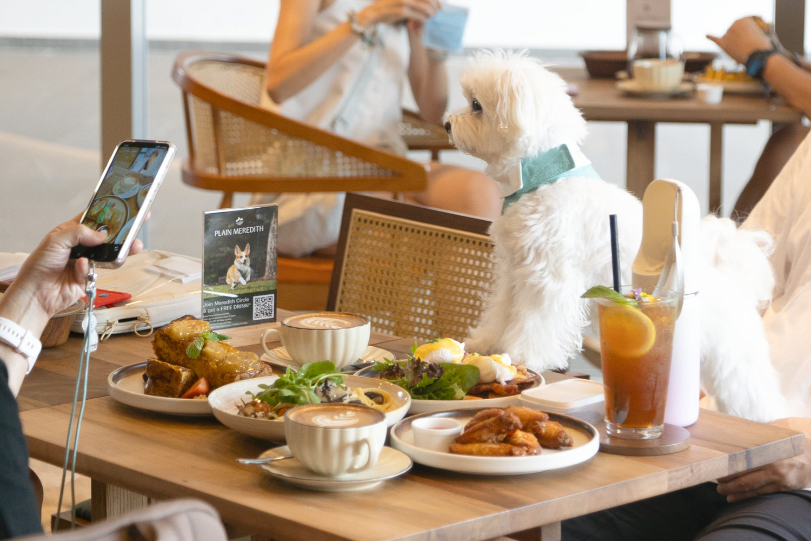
In camera coordinates, the white saucer located at column 336, row 484 has a depth of 1.3 m.
distance from the white saucer located at column 336, row 484 to the plate of french toast located at column 183, row 369 is roughly 0.3 m
The depth of the pasta bowl is 1.4 m.
Measured from the camera, the eggs benedict plate located at column 456, row 375 is 1.6 m away.
In camera coordinates, the plate of french toast located at column 183, row 369 has a depth of 1.6 m.
From where the picture was taken, the white water bottle is about 1.5 m away.
From where the picture was taken, pixel column 100, row 252 is about 1.6 m away.
